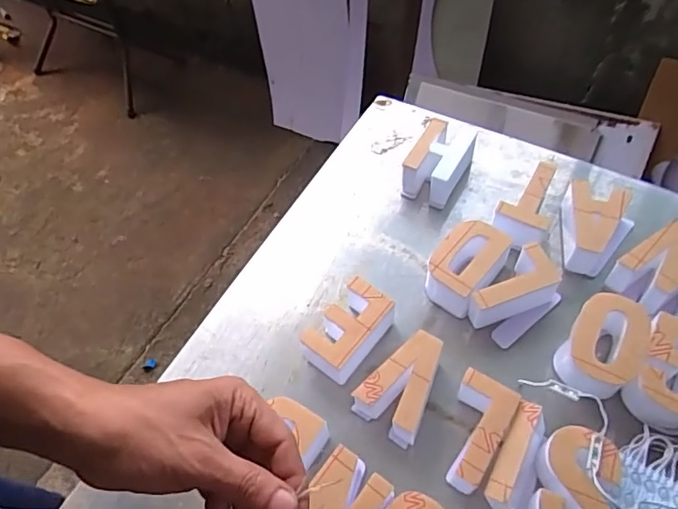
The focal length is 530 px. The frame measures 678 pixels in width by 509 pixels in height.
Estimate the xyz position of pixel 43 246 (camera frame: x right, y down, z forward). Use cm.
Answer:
(-89.8, -2.4, 162.3)

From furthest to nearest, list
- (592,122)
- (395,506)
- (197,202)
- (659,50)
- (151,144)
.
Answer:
(151,144) > (197,202) > (592,122) > (659,50) > (395,506)

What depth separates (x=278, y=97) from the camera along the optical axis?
5.925 feet

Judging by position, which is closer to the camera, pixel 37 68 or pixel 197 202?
pixel 197 202

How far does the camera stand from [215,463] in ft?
0.914

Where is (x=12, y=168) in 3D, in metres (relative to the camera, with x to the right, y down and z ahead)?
(-1.146, -0.303, 1.870)

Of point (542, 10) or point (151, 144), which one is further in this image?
point (151, 144)

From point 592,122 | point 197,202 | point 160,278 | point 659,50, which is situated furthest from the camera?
point 197,202

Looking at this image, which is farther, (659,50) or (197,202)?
(197,202)

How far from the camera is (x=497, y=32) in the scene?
1247 millimetres

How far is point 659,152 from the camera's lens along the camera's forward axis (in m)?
1.214

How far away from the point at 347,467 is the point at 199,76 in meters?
1.830

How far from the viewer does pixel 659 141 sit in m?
1.209

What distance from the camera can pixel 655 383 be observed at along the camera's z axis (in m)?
0.439

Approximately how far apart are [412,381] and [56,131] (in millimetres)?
1969

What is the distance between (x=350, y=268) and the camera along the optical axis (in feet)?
1.873

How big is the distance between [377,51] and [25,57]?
1651mm

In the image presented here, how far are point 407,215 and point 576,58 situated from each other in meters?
0.869

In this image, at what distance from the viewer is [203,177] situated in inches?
68.32

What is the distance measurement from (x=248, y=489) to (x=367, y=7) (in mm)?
1457

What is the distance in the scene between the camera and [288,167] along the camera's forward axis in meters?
1.702

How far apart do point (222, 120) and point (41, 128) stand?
71.7 cm

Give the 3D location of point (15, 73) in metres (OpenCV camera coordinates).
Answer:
(-1.361, -0.762, 2.245)
